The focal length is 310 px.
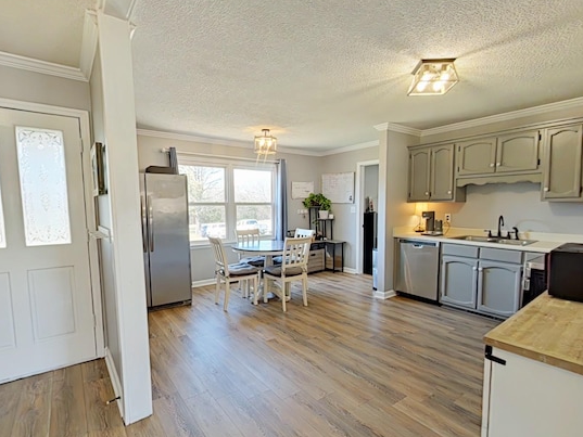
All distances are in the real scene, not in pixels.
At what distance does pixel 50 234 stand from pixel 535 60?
399 cm

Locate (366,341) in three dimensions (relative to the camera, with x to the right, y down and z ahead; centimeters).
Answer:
(73, 121, 295)

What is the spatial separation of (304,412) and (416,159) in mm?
3663

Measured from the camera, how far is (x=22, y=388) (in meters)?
2.19

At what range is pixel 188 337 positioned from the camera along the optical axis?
121 inches

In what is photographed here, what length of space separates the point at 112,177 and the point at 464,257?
372 centimetres

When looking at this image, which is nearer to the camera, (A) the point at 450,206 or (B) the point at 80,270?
(B) the point at 80,270

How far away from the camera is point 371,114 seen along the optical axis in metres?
3.77

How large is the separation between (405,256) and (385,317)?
105 cm

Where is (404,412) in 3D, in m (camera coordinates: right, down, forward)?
(0.73, 1.25, 1.92)

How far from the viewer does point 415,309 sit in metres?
3.85

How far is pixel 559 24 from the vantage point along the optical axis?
190 centimetres

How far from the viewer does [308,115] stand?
149 inches

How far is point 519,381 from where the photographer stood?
1.03 metres

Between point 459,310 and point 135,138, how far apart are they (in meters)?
3.94

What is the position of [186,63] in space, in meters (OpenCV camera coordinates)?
(-0.81, -1.18, 2.41)

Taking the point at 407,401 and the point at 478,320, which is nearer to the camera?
the point at 407,401

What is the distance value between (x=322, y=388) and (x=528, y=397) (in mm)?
1455

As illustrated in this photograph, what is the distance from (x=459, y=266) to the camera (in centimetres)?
373

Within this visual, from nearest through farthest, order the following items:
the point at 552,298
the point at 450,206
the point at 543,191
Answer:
1. the point at 552,298
2. the point at 543,191
3. the point at 450,206

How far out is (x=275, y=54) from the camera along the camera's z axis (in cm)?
227

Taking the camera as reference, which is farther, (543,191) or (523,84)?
(543,191)

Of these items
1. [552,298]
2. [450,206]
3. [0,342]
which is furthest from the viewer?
[450,206]
